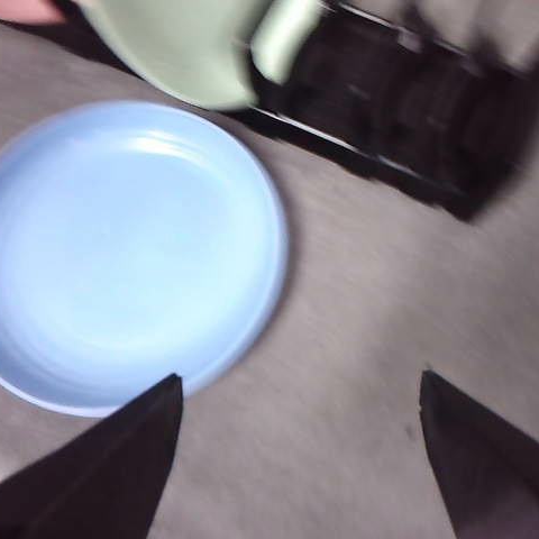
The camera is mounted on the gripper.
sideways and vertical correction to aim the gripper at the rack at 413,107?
right: 79 mm; up: 49 mm
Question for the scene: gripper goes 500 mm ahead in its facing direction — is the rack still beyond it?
no
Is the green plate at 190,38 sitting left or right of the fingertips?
left
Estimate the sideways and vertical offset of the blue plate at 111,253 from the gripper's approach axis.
left: 122 mm; down: 39 mm
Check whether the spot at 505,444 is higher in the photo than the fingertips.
no
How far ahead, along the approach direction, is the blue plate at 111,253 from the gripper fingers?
208 mm
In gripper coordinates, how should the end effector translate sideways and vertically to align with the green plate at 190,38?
left: 69 mm; up: 91 mm
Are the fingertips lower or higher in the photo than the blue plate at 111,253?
lower
